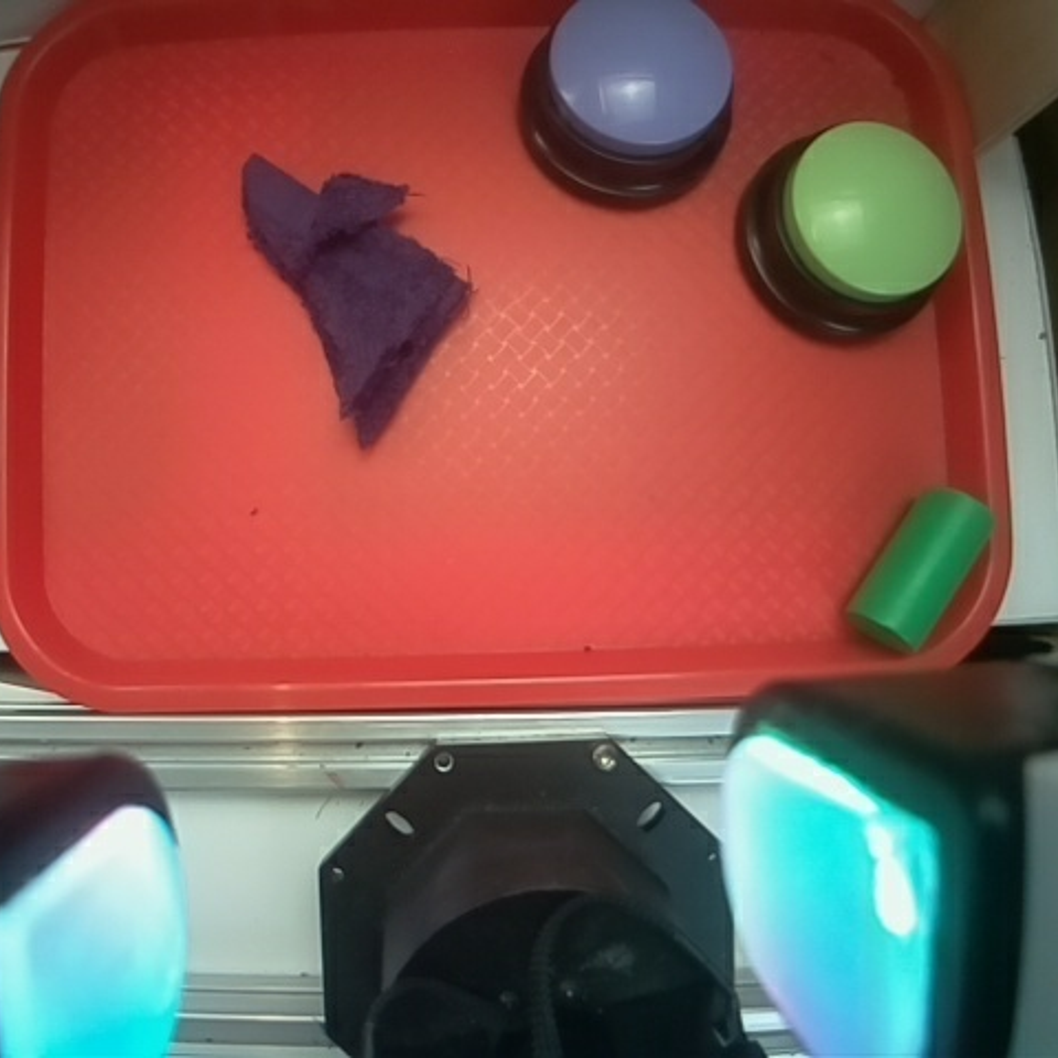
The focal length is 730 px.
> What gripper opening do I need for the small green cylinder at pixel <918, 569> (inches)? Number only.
1.3
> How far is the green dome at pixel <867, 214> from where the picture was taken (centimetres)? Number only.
27.0
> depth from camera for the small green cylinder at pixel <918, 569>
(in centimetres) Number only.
27.5
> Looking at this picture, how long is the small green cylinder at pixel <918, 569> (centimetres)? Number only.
6.8
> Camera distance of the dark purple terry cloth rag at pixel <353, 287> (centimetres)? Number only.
28.0
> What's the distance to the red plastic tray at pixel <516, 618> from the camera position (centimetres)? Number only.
29.0
